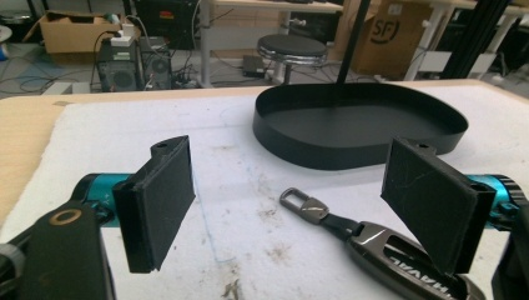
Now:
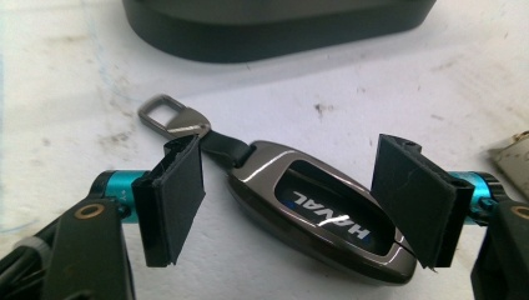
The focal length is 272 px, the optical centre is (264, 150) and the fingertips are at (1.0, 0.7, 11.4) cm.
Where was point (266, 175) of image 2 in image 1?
[375, 242]
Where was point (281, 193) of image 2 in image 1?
[385, 255]
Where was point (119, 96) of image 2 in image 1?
[262, 186]
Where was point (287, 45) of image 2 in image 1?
[364, 160]
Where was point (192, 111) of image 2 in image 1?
[315, 200]
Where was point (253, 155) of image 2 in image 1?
[364, 229]
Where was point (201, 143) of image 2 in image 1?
[323, 220]
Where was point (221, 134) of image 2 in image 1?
[336, 215]
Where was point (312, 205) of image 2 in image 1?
[405, 266]
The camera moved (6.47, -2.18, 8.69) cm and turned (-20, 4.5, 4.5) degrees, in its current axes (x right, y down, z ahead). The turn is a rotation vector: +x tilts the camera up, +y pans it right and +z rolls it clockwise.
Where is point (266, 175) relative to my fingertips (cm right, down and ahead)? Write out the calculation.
In image 1: (375, 242)
Lens distortion: small
Without the rotation = (375, 242) rotated by (20, -4.5, -4.5) degrees = (349, 135)
Disparity in x = 349 - 266 = 83 px
Pixels from centre = 349 - 264 = 85 px
Depth = (focal length * move right - pixels from centre * move ahead) / disparity = (272 * 6.47 - 85 * 8.69) / 83 = (1759.84 - 738.65) / 83 = 1021.19 / 83 = 12.3 cm
Right of the camera = (x - centre x) * depth / focal length = (266 - 264) * 12.3 / 272 = 0.1 cm
Down from the camera = (y - centre y) * depth / focal length = (175 - 150) * 12.3 / 272 = 1.1 cm
From the fingertips = (right, down, depth) - fingertips = (0.1, 1.1, 12.3) - (1.0, 0.7, 11.4) = (-0.9, 0.4, 0.9) cm
Is that point where the fingertips would close? maybe
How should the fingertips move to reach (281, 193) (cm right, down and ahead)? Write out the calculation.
In image 1: (385, 255)
Lens distortion: small
Without the rotation = (385, 255) rotated by (20, -4.5, -4.5) degrees = (357, 146)
Disparity in x = 357 - 281 = 76 px
Pixels from centre = 357 - 264 = 93 px
Depth = (focal length * move right - pixels from centre * move ahead) / disparity = (272 * 6.47 - 93 * 8.69) / 76 = (1759.84 - 808.17) / 76 = 951.67 / 76 = 12.5 cm
Right of the camera = (x - centre x) * depth / focal length = (281 - 264) * 12.5 / 272 = 0.8 cm
Down from the camera = (y - centre y) * depth / focal length = (193 - 150) * 12.5 / 272 = 2.0 cm
From the fingertips = (right, down, depth) - fingertips = (0.8, 2.0, 12.5) - (1.0, 0.7, 11.4) = (-0.2, 1.3, 1.1) cm
Is that point where the fingertips would close? maybe
